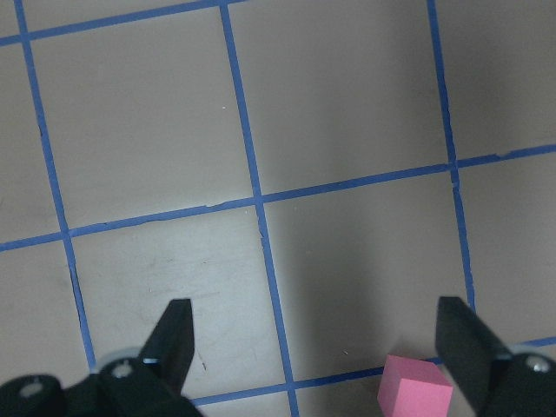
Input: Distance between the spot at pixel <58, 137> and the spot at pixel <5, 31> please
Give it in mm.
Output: 137 mm
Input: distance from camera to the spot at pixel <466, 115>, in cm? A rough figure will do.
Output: 48 cm
